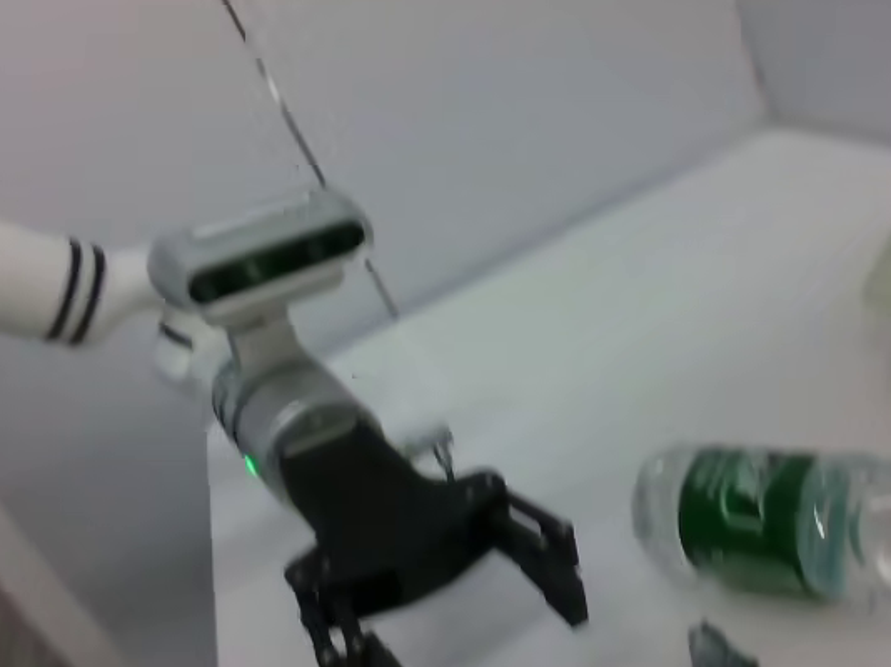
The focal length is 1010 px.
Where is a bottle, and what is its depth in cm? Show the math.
Pixel: (865, 531)
Endpoints: (809, 597), (818, 454)
Size in pixels = √((818 - 809)² + (597 - 454)²) = 143 px
Actual size ≈ 5.8 cm
Distance = focal length · actual size / size in pixels = 1010 · 5.8 / 143 = 41.0 cm
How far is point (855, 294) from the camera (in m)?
0.629
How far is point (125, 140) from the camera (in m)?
0.823
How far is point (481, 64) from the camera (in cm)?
87.3
